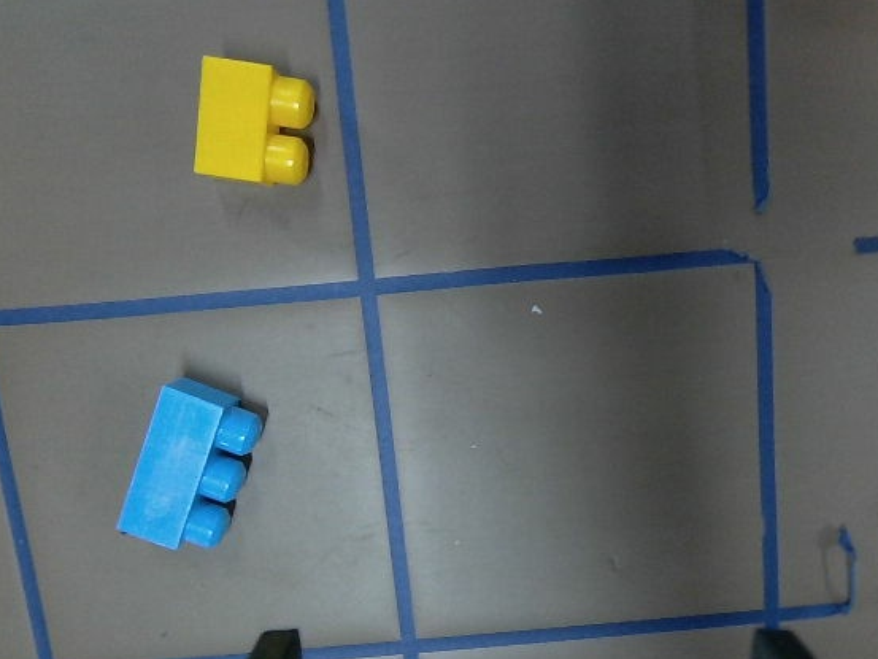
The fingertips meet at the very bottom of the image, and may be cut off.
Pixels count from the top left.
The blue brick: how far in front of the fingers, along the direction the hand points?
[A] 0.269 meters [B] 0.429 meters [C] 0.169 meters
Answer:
[A]
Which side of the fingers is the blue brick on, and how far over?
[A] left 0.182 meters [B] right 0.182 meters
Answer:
[A]
